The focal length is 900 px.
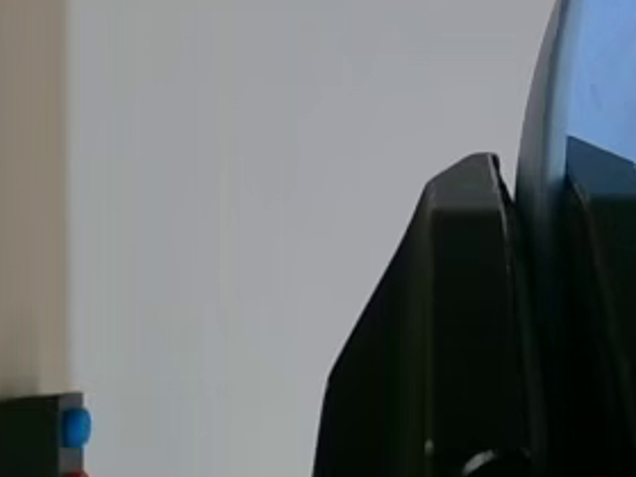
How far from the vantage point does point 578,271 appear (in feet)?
0.236

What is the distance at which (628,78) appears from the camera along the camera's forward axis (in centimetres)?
12.1

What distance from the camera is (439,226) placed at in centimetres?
7.4

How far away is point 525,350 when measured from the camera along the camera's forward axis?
0.066 m

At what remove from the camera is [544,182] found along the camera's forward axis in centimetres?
8.1

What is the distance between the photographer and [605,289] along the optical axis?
0.068 meters

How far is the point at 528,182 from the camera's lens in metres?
0.084
